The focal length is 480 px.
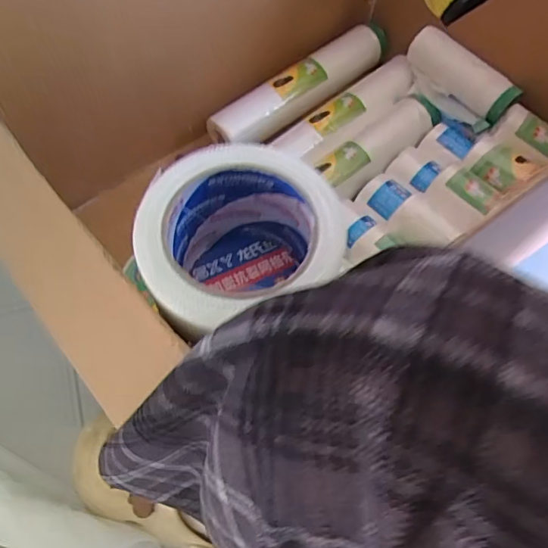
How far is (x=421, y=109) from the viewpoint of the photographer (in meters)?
0.676

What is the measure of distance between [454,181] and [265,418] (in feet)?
1.605

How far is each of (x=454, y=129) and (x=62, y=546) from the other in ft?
2.173

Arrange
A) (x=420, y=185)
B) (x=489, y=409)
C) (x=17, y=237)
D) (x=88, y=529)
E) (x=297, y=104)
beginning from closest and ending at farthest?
(x=489, y=409) < (x=88, y=529) < (x=17, y=237) < (x=420, y=185) < (x=297, y=104)

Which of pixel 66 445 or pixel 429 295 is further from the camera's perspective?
pixel 66 445

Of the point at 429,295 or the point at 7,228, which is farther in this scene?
the point at 7,228

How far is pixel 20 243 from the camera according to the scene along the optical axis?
494mm

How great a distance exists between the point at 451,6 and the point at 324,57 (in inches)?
18.03

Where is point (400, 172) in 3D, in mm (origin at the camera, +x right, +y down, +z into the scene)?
(167, -133, 632)

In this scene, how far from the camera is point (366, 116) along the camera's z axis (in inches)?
26.66

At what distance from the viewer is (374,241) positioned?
0.521m

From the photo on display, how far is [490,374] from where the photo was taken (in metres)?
0.108

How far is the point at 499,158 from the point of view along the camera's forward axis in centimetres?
56.7

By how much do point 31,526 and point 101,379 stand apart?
0.149 m

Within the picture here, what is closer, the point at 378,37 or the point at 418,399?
the point at 418,399

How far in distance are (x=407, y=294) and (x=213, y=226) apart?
8.91 inches

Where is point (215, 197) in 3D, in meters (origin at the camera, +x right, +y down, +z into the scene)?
(-0.038, -0.050, 0.312)

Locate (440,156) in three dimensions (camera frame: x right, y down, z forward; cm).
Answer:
(22.2, -15.6, 63.7)

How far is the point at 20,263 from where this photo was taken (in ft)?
1.620

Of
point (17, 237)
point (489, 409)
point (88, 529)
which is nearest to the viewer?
point (489, 409)

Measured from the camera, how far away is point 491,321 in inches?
4.67

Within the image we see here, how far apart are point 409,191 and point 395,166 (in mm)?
41

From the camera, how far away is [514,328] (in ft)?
0.389
